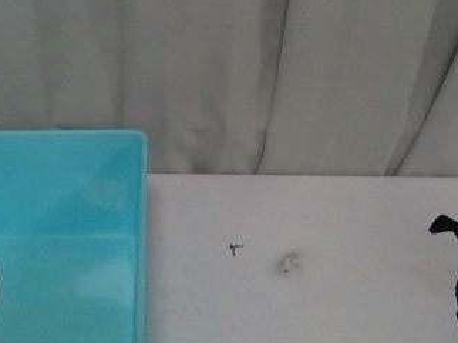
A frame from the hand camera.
Input: Looking at this photo, what's the depth of the teal bin at x=57, y=318?
Output: The camera is 0.416 m from the teal bin at x=57, y=318.
Input: In the gripper's frame, what is the left/right and up/down move toward the teal bin at x=57, y=318?
Output: About 0.086 m to the left and 0.251 m down.
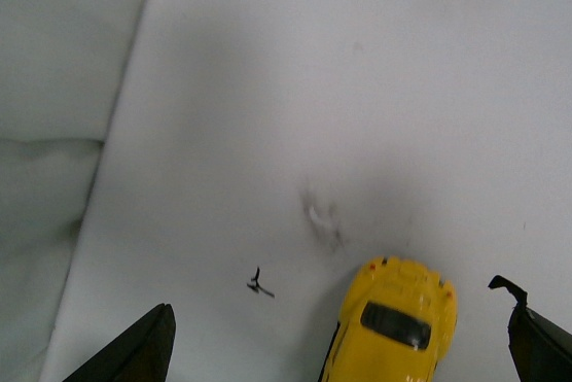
Input: Looking at this photo, what's the depth of the toy at x=381, y=360?
Output: The camera is 0.152 m from the toy at x=381, y=360.
Input: In the gripper's frame, what is the left/right and up/down move toward the toy at x=381, y=360?
Output: About 0.023 m to the right and 0.052 m down.
